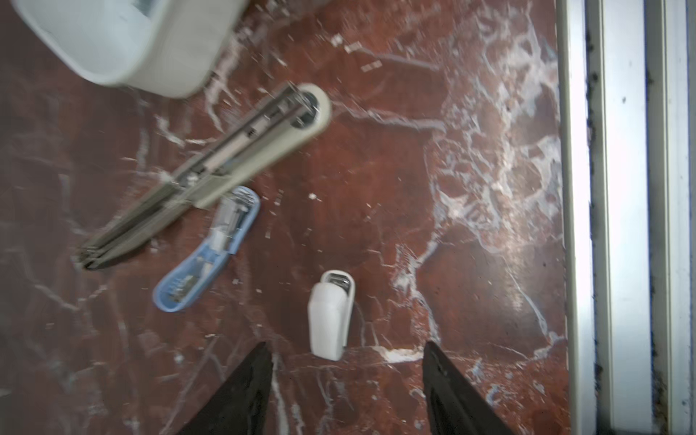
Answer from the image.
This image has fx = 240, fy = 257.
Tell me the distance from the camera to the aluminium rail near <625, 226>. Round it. 6 inches.
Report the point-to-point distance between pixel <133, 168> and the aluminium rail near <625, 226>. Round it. 17 inches.
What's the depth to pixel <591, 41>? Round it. 6 inches.
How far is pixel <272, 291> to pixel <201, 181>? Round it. 4 inches.
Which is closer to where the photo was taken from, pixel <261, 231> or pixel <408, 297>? Pixel <408, 297>.
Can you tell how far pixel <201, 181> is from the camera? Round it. 8 inches.
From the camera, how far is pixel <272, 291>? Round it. 9 inches.
